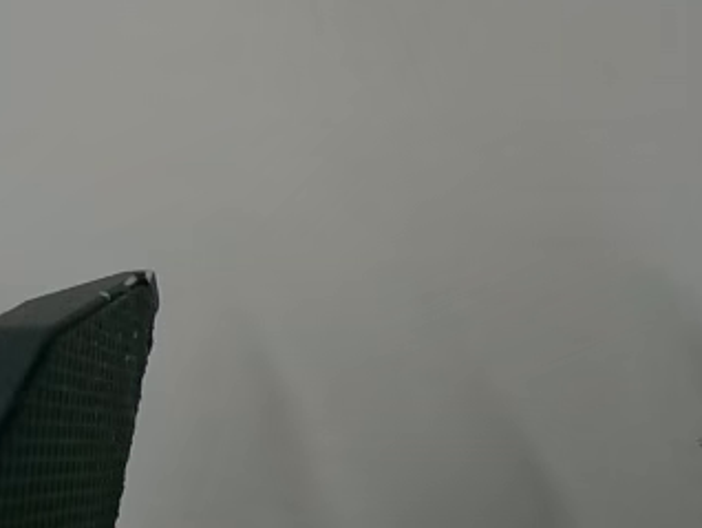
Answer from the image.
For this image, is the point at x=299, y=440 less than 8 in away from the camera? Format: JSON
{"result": true}

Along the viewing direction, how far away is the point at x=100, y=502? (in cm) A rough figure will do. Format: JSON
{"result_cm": 9}

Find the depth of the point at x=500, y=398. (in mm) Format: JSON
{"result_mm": 129}

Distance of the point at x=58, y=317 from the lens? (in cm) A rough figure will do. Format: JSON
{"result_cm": 8}

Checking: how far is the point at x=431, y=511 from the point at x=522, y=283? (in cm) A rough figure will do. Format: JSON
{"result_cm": 4}

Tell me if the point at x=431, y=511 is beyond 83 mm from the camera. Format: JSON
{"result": true}

